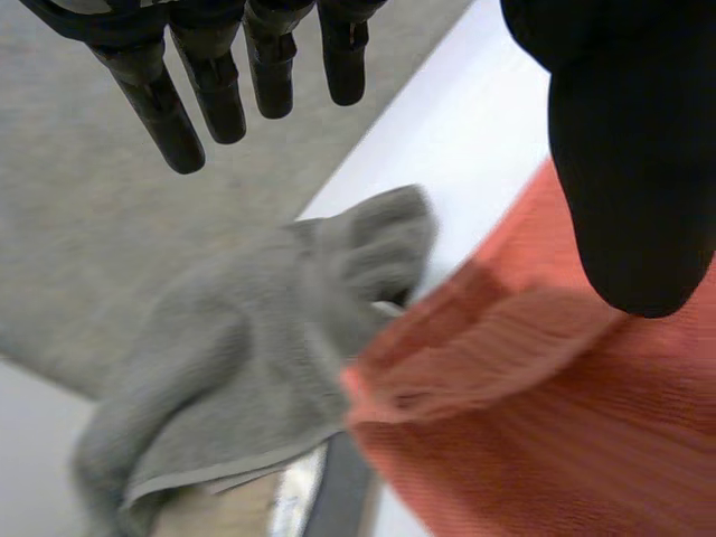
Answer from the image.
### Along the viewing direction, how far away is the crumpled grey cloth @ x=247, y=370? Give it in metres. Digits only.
0.292

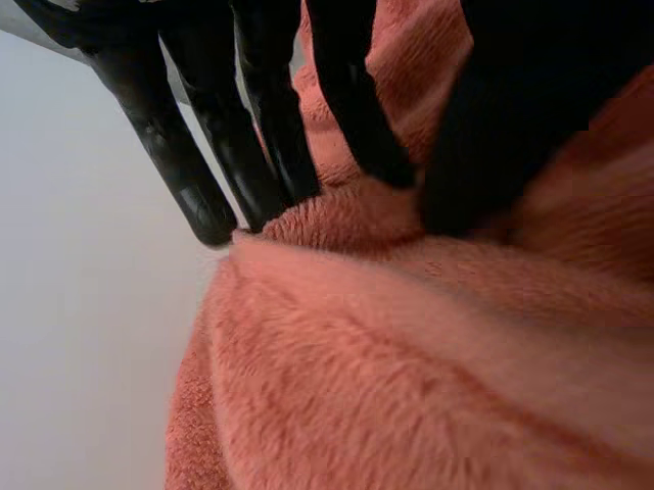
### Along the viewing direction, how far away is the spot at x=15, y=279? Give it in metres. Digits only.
0.316

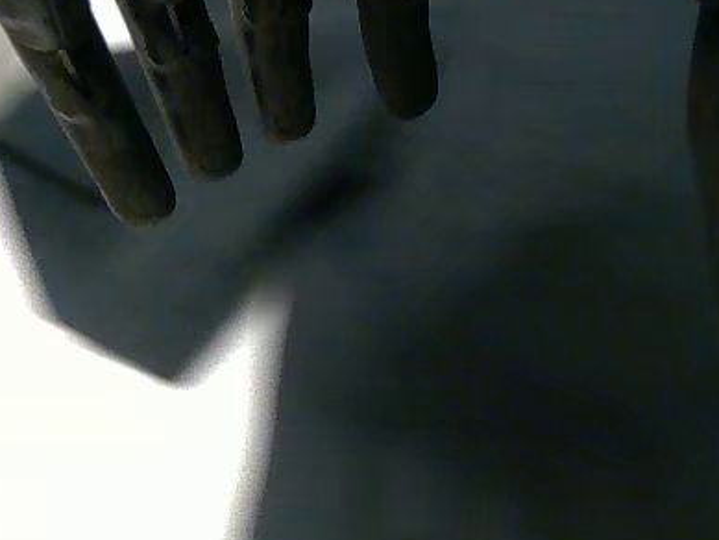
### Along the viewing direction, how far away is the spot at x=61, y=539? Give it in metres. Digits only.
0.344

